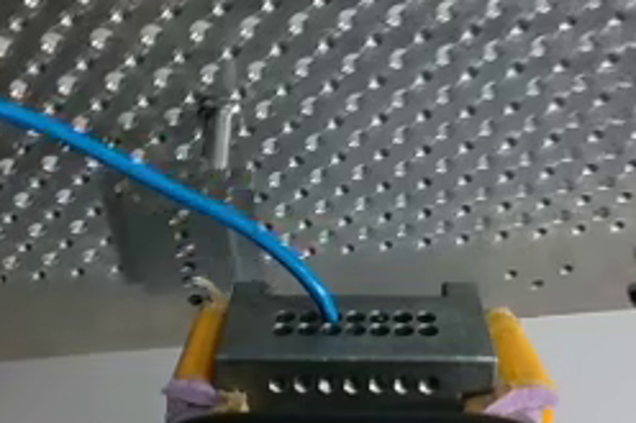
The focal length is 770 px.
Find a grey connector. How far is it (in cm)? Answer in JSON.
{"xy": [357, 365], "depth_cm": 11.4}
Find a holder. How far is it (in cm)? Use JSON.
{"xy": [147, 234], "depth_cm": 37.7}
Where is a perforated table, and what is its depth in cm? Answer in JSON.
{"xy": [519, 80], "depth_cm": 32.8}
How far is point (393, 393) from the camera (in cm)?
11.6
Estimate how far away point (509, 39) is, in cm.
31.5
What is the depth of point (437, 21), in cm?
30.8
